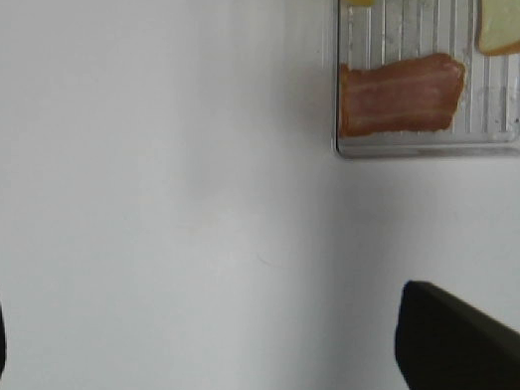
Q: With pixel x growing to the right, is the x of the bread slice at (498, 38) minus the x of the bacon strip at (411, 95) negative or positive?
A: Positive
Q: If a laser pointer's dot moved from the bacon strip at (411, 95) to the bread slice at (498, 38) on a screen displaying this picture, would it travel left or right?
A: Right
